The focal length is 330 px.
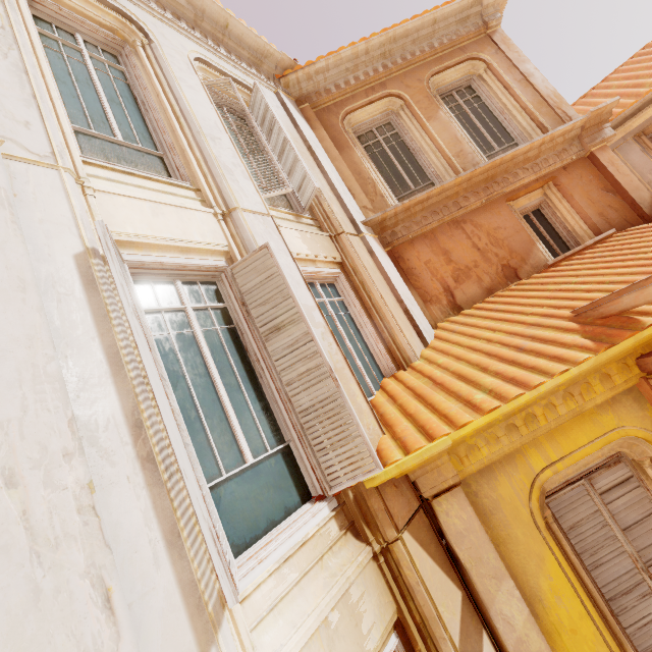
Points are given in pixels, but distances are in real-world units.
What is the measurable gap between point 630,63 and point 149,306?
14904mm

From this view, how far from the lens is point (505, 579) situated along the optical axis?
3199 mm

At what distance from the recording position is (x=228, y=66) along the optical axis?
6016 millimetres

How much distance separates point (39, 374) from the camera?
1.73 meters

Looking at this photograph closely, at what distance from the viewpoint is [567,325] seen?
156 inches

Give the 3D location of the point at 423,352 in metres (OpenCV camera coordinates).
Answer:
(1.56, 0.43, 5.23)

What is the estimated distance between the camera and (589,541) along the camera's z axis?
11.9 ft

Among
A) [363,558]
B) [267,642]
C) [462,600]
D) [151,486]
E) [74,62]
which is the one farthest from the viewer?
[74,62]

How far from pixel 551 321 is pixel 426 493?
2.78 meters

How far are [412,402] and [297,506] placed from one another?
5.79 feet

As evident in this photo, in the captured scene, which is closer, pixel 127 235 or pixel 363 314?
pixel 127 235

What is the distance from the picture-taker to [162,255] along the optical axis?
3.14 m

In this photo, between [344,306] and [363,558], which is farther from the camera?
[344,306]

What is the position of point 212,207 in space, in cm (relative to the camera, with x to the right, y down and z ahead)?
(-134, -140, 384)

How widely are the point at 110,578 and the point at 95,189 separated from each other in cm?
293

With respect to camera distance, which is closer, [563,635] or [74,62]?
[563,635]

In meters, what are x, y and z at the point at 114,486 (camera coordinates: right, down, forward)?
(-1.17, 0.88, 1.80)

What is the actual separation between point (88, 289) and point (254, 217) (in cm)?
225

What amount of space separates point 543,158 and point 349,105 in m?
4.38

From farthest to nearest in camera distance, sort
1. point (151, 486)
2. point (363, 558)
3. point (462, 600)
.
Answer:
point (462, 600), point (363, 558), point (151, 486)

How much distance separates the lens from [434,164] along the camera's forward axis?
24.0ft

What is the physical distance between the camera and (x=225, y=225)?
3814 millimetres

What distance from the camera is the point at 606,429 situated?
364 centimetres
